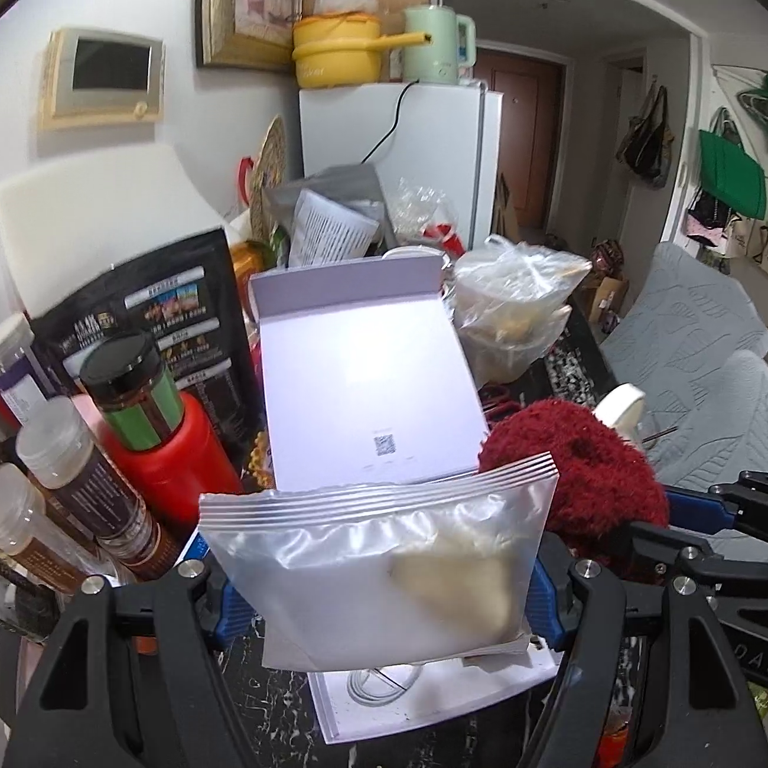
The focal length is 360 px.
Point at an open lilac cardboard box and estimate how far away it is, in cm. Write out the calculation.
Position in the image: (370, 402)
Endpoints: (264, 383), (465, 360)
Apparent size = sqrt((465 - 264)^2 + (383 - 360)^2) = 202 px
Actual size: about 22.2 cm
Distance = focal length * actual size / apparent size = 360 * 22.2 / 202 = 39.6 cm
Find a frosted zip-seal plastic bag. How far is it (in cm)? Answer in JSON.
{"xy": [380, 567], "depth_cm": 7.8}
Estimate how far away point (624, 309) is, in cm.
184.4
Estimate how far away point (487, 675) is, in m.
0.253
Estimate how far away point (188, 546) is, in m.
0.276
